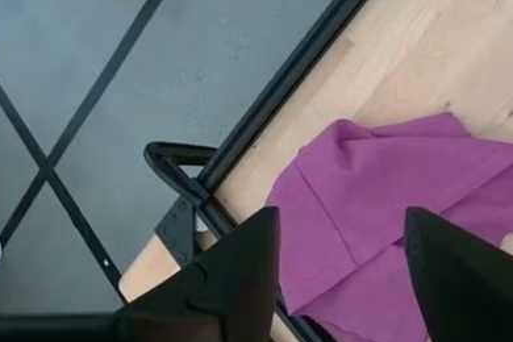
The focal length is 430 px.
The approach-axis offset between the TCP and the purple cloth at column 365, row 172 is 24.0 cm.
The left-right offset of the purple cloth with respect to the end effector is 3.9 cm to the right.
